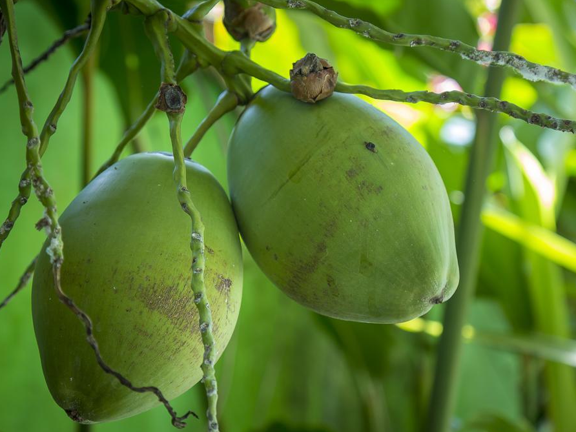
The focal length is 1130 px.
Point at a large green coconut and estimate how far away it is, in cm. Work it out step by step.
Position in the image: (134, 287)
Edge pixels: (87, 421), (186, 163)
Size in pixels = √((186 - 87)² + (421 - 163)²) = 276 px
Actual size ≈ 22.5 cm
Depth = focal length · actual size / size in pixels = 1130 · 22.5 / 276 = 92.1 cm
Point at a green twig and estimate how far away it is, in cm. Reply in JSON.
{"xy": [388, 35], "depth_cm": 84.9}
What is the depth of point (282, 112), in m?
0.96
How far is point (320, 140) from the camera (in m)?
0.93
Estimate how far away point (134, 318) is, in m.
0.90
